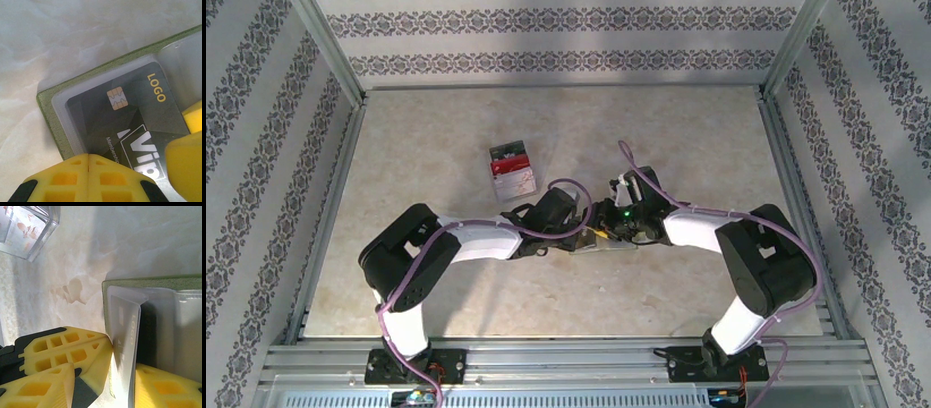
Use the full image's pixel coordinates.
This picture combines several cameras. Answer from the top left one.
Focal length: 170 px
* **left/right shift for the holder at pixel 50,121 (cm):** left: 2
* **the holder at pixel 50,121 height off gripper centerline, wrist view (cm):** up: 2
